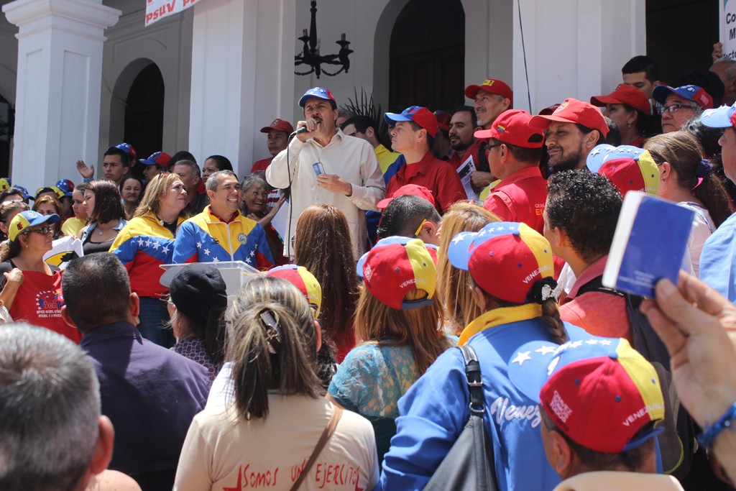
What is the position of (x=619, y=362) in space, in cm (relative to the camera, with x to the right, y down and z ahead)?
(52, 24, 168)

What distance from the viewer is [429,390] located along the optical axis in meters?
2.11

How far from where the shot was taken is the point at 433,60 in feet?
32.8

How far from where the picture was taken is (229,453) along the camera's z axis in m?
2.10

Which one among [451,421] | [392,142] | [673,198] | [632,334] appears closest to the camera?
[451,421]

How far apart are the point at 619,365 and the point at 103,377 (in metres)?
1.63

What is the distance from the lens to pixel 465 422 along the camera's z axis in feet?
6.76

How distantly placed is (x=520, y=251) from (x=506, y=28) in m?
7.12

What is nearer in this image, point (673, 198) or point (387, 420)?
point (387, 420)

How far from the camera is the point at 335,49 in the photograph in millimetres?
10391

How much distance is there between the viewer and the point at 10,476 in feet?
4.05

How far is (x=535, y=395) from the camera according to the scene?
6.59 ft

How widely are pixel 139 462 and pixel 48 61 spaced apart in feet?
25.6

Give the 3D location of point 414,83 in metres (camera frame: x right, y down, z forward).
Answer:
(0.57, -2.01, 10.10)

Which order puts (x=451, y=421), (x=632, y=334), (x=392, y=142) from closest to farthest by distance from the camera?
(x=451, y=421) → (x=632, y=334) → (x=392, y=142)

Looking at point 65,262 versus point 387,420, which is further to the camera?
point 65,262

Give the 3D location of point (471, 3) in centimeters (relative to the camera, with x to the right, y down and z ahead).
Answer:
(116, -271, 917)

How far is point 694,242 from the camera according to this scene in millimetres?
3301

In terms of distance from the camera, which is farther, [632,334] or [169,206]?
[169,206]

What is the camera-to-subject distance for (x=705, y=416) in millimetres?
1278

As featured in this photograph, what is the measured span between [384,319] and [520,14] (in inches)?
147

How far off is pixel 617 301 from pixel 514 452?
777mm

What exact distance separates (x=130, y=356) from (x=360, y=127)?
461cm
